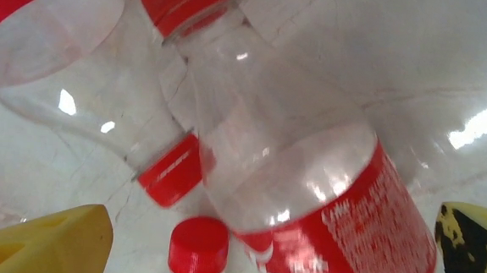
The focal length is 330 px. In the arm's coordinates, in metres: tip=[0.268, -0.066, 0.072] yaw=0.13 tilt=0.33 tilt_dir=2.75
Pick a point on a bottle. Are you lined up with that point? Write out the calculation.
Bottle: at (200, 240)
Going straight down, the gripper lands at: (274, 216)
Error right in the picture ≈ -0.052 m
Error up in the picture ≈ -0.056 m
Picture right, in the arm's axes = (cos(yaw), sin(yaw)) = (cos(0.13), sin(0.13)) = (0.992, 0.130)
Picture up, in the arm's axes = (-sin(yaw), cos(yaw)) = (-0.130, 0.992)
Move = error right · picture right + error up · picture up = -0.052 · (0.992, 0.130) + (-0.056) · (-0.130, 0.992) = (-0.044, -0.062) m
Goal = tip + move = (0.268, -0.066) + (-0.044, -0.062) = (0.224, -0.128) m
Distance to move = √((-0.044)² + (-0.062)²) = 0.076 m
Lined up (within 0.02 m)? 0.076 ≥ 0.02, so no
